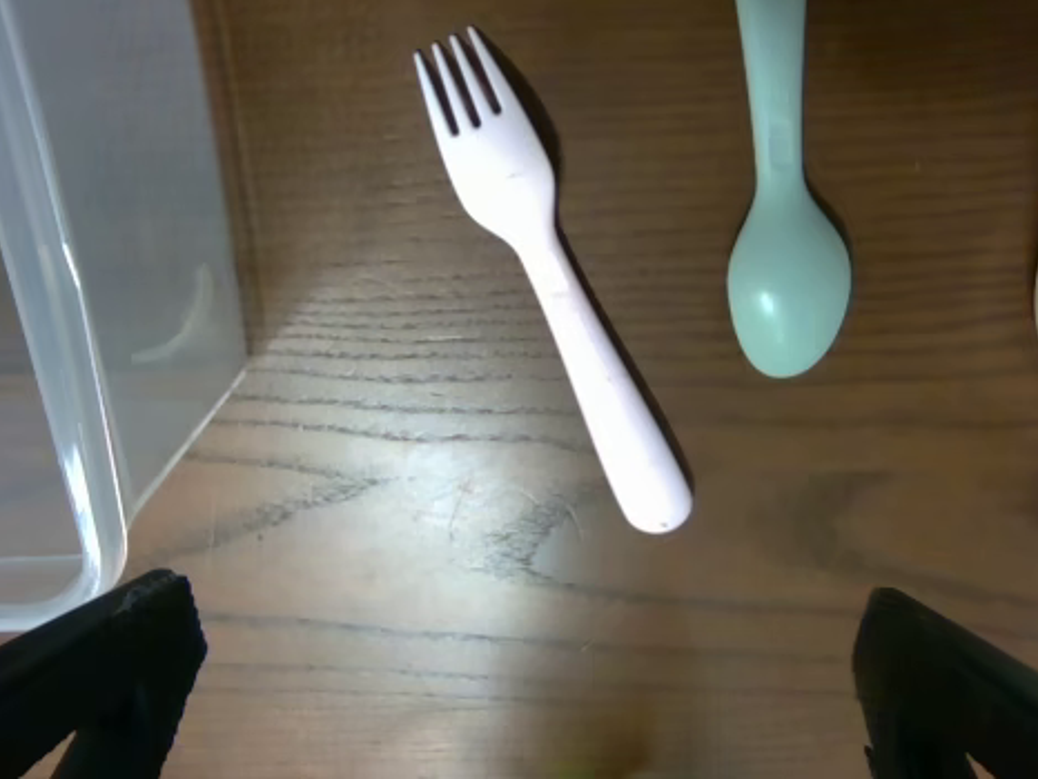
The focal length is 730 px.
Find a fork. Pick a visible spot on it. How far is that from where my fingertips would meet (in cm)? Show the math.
Where the fingertips would meet: at (515, 641), depth ≈ 9.5 cm
Fork: at (495, 159), depth ≈ 18.6 cm
Forward = object depth − fingertip depth = 18.6 − 9.5 = 9.1 cm
Right of the fingertips ≈ -0.5 cm
Down from the fingertips ≈ -9.1 cm
Distance = √(forward² + right² + down²) = √(9.1² + (-0.5)² + (-9.1)²) = 12.9 cm
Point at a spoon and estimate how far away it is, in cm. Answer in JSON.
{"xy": [787, 274], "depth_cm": 19.7}
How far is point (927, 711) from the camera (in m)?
0.079
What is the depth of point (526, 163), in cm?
18.6
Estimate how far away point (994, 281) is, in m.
0.205
